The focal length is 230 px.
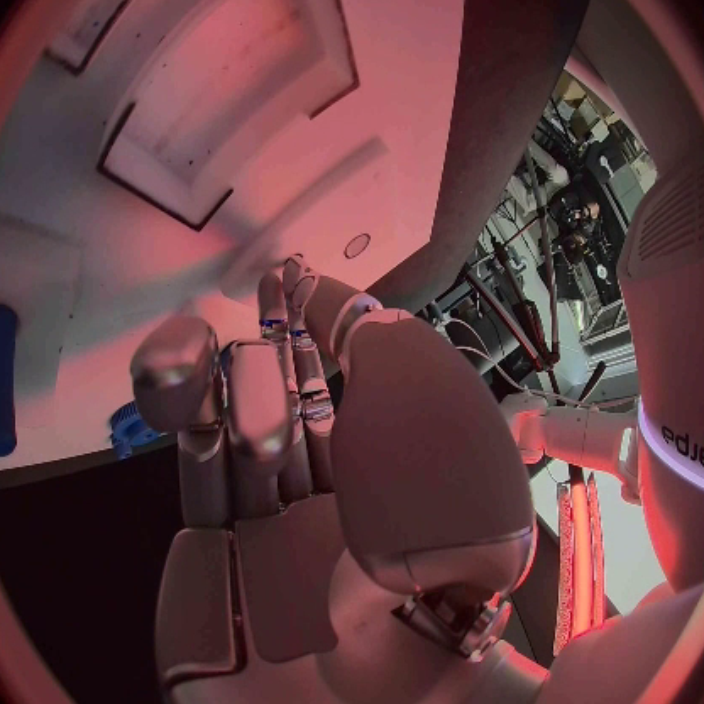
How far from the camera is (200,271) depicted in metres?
0.101

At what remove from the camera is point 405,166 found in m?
0.124

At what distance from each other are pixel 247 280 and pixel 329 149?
7.3 centimetres

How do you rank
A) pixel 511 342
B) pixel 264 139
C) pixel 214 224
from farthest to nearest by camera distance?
pixel 511 342 → pixel 214 224 → pixel 264 139

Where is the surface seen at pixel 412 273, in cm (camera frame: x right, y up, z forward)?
(8.8, 9.2, 32.1)

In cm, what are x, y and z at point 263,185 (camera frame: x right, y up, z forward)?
(-3.9, 5.9, 8.6)

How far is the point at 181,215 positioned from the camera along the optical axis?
2.18 inches

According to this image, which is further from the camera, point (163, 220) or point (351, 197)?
point (351, 197)

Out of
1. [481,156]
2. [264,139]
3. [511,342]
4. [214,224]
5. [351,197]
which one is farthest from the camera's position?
[511,342]

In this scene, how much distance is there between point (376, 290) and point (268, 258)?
190 millimetres

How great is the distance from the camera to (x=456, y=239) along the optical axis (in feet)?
1.005

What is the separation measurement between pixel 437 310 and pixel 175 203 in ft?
4.428

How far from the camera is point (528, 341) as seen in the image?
0.561 meters

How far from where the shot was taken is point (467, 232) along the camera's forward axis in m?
0.310

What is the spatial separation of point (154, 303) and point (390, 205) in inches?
6.16

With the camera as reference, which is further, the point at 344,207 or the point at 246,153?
the point at 344,207

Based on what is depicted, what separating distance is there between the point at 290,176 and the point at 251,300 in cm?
7.4

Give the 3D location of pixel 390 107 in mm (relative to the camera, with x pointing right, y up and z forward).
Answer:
(18, 92, 83)

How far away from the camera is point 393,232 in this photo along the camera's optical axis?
18.5 cm

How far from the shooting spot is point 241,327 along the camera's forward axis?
0.539 ft

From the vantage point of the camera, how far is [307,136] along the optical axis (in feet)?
0.252

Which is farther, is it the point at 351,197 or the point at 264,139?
the point at 351,197

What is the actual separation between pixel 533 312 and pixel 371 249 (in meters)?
0.645
